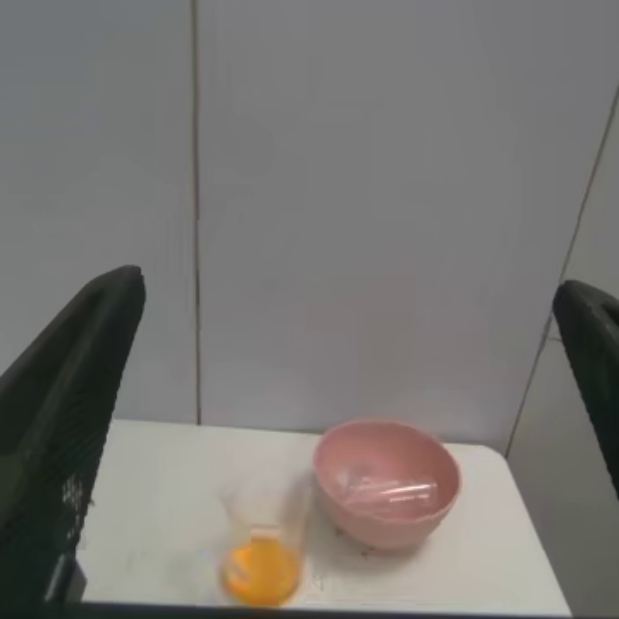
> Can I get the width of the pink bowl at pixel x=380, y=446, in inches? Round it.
About 6 inches across.
